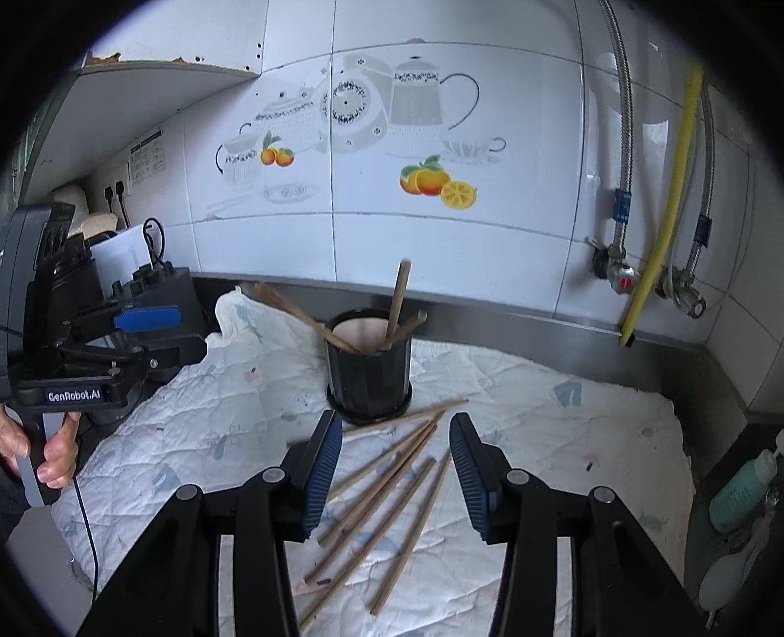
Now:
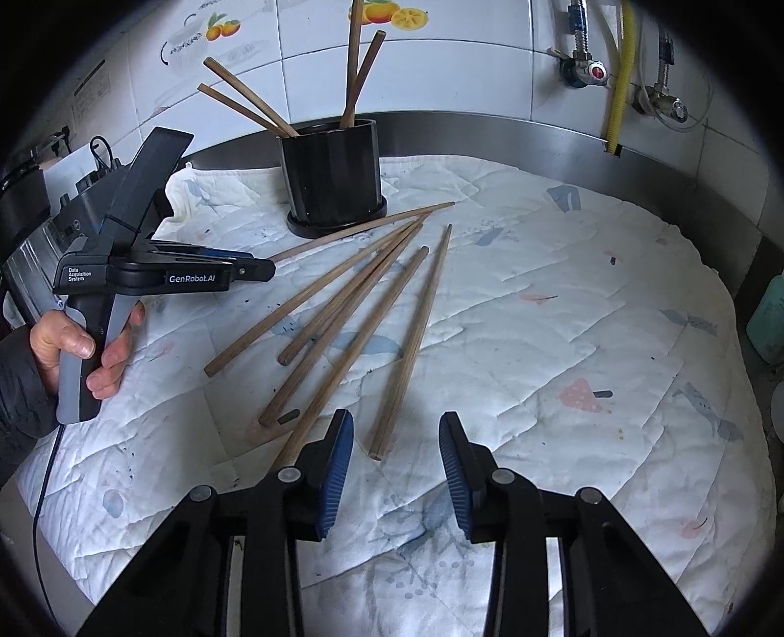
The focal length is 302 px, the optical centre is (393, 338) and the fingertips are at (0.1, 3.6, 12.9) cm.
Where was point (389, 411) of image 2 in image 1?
[385, 590]
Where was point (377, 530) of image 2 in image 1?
out of view
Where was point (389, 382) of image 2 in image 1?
[388, 572]
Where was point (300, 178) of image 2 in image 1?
[339, 366]
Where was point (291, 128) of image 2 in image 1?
[335, 336]
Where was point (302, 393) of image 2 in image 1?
[333, 568]
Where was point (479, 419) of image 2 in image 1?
[437, 602]
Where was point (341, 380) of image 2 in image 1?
[359, 564]
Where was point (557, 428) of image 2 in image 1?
[483, 613]
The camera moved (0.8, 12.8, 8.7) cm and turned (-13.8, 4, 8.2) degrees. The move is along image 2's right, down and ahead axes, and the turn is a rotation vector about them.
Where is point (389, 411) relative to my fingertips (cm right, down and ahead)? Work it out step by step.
Match in image 1: (385, 590)
Lens distortion: too large to triangulate
Estimated depth ~ 14.9 cm
Right of the camera = (x - centre x) * depth / focal length = (389 - 393) * 14.9 / 302 = -0.2 cm
Down from the camera = (y - centre y) * depth / focal length = (411 - 338) * 14.9 / 302 = 3.6 cm
From the fingertips = (right, down, depth) - fingertips = (-0.2, 3.6, 14.9) - (0.1, 3.6, 12.9) = (-0.3, 0.0, 2.0) cm
Between the fingers? no
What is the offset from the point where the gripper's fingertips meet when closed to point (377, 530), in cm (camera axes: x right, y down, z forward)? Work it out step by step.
Match in image 1: out of view, so can't triangulate
Estimated depth ~ 11.1 cm
Right of the camera ~ -0.7 cm
Down from the camera ~ 8.3 cm
From the fingertips = (right, down, depth) - fingertips = (-0.7, 8.3, 11.1) - (0.1, 3.6, 12.9) = (-0.8, 4.7, -1.8) cm
Between the fingers? no
